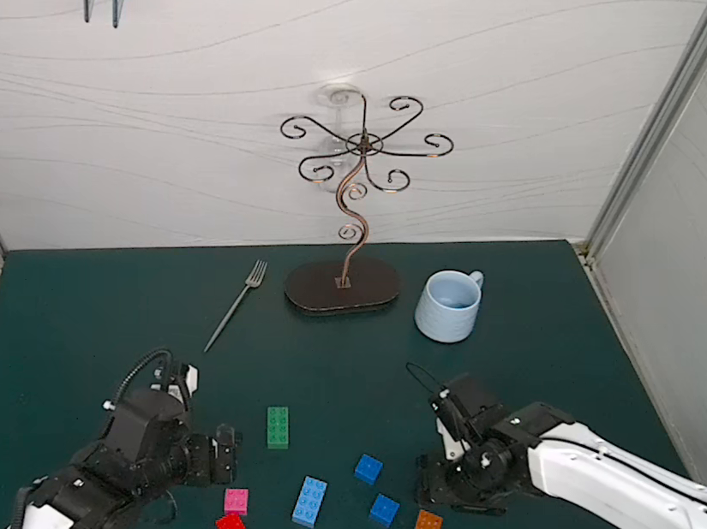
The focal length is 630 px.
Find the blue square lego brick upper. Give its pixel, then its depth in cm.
(368, 468), 92.6 cm
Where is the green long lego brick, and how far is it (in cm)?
(277, 417), 98.4 cm
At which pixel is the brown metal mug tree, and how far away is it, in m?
(329, 286), 1.168 m
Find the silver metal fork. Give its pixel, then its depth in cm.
(257, 274), 119.3 cm
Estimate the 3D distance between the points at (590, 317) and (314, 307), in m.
0.509
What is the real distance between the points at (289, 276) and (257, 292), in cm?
6.7
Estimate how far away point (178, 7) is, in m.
0.886
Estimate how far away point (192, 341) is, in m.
1.098
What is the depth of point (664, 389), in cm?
108.3
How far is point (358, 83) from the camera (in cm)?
101.2
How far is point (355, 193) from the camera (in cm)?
101.4
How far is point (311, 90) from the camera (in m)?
0.999
